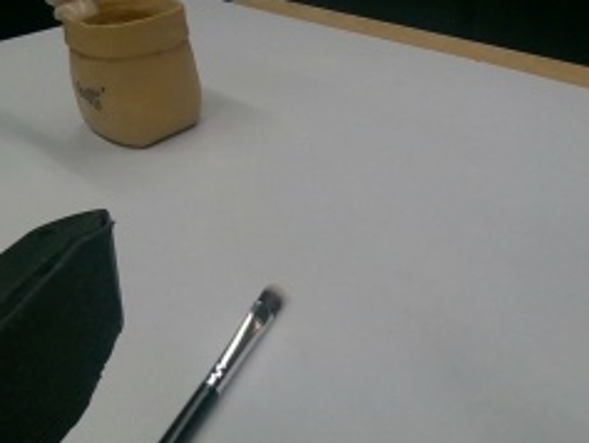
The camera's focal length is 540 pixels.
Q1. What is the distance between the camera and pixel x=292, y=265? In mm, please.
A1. That's 247 mm.

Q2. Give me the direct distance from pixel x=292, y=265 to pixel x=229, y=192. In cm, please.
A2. approx 7.1 cm

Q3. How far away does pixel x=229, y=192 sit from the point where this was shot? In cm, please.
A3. It's 29.8 cm away.

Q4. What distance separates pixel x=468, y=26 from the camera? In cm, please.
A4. Looks like 153.0 cm.

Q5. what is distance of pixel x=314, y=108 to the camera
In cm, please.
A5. Somewhere near 38.0 cm.

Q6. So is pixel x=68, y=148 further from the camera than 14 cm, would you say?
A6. Yes

